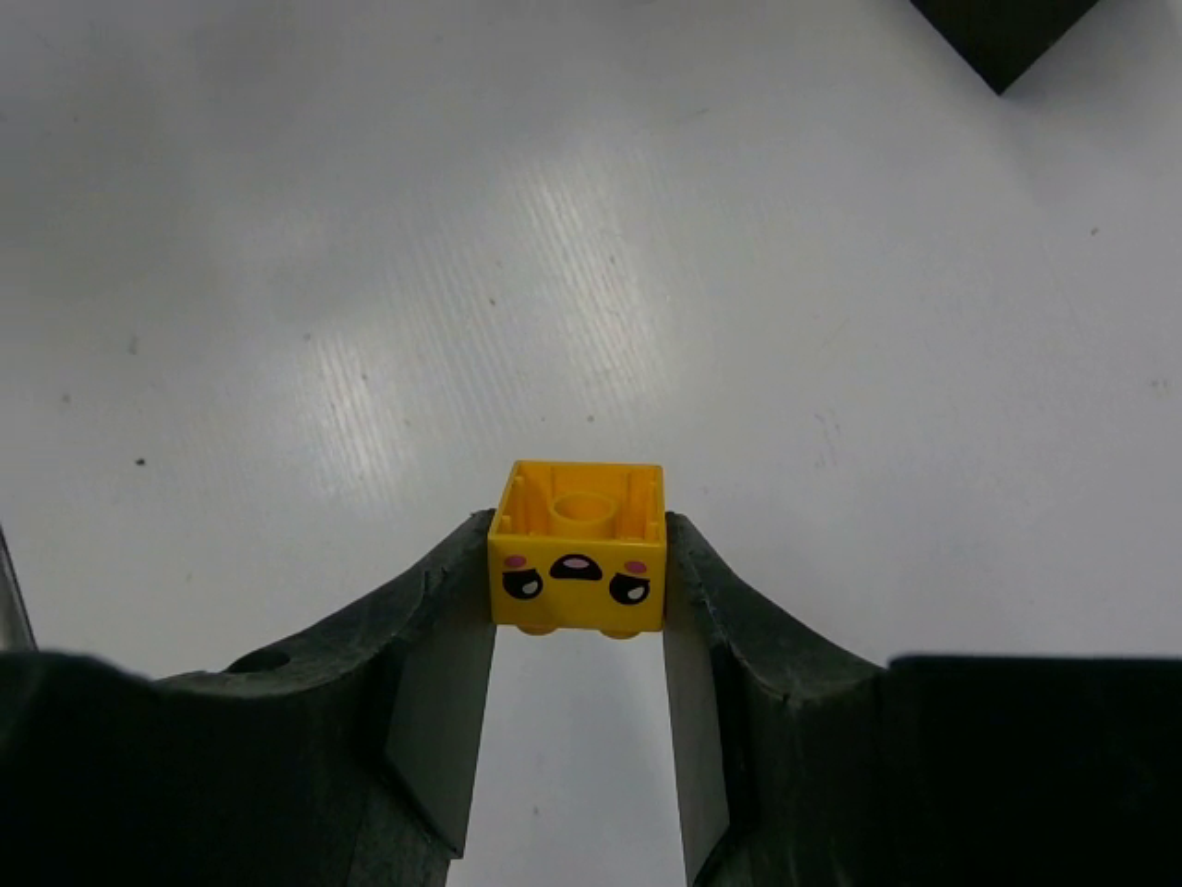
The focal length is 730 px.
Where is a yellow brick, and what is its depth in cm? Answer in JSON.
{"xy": [577, 546], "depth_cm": 12.8}
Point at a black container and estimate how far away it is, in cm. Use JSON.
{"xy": [1007, 34], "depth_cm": 33.6}
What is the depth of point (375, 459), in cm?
34.5
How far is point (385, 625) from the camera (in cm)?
8.9
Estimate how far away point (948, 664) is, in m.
0.03
